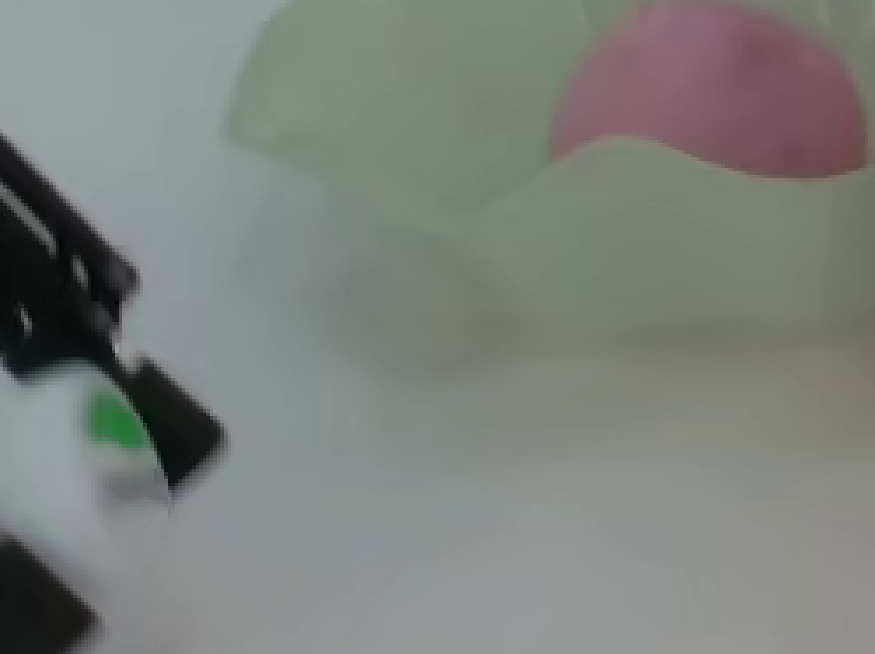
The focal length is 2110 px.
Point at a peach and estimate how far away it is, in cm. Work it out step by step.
Location: (708, 85)
Endpoints: (577, 72), (859, 99)
Apparent size = √((859 − 577)² + (99 − 72)²) = 283 px
True size ≈ 5.9 cm
Depth = focal length × true size ÷ apparent size = 2110 × 5.9 ÷ 283 = 44.0 cm
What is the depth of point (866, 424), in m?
0.38
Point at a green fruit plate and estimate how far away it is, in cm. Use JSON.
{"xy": [477, 99], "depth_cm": 52.1}
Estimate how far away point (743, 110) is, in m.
0.44
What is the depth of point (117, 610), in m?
0.39
